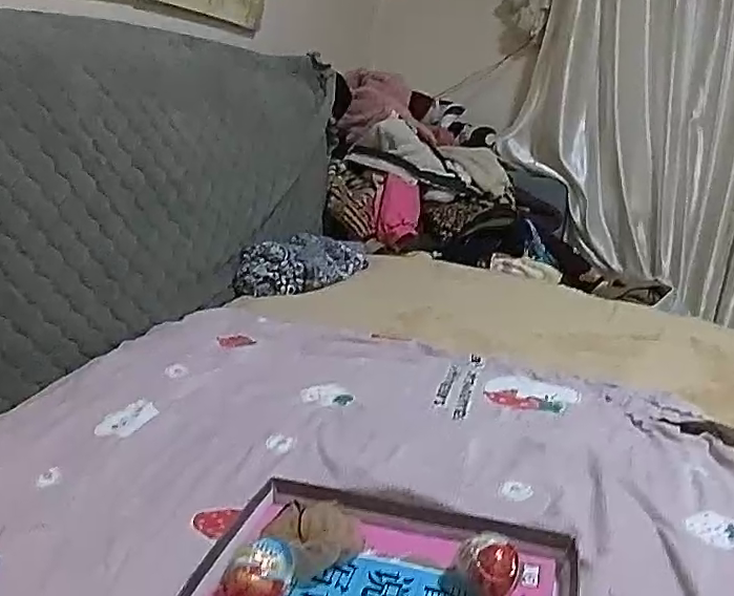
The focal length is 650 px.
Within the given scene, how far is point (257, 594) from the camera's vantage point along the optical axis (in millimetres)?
449

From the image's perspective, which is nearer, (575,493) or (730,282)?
(575,493)

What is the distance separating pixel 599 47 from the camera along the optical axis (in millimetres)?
2468

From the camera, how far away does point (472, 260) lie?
2028mm

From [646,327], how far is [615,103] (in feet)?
4.758

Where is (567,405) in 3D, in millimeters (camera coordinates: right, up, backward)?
(291, -152, -897)

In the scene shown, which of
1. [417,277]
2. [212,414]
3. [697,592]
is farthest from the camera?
[417,277]

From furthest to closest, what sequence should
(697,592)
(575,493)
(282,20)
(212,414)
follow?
1. (282,20)
2. (212,414)
3. (575,493)
4. (697,592)

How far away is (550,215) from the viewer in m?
2.384

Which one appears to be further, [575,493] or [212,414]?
[212,414]

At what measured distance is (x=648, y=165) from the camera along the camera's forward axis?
2.501m

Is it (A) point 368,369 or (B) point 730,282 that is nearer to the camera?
(A) point 368,369

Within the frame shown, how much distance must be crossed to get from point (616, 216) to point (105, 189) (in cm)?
211.4

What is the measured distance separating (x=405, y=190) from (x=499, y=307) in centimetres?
71.0

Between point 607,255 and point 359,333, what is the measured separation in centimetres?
181.2

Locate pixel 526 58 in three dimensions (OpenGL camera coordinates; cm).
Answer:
(63.3, 108.7, -264.7)

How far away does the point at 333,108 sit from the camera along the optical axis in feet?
6.644

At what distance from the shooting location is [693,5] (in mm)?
2301

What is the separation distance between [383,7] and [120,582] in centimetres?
282.3

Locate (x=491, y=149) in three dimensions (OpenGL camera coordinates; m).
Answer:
(0.474, 0.616, -2.543)

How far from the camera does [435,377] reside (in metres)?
0.943

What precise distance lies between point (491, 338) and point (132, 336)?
672 mm

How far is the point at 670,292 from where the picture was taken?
2330 millimetres
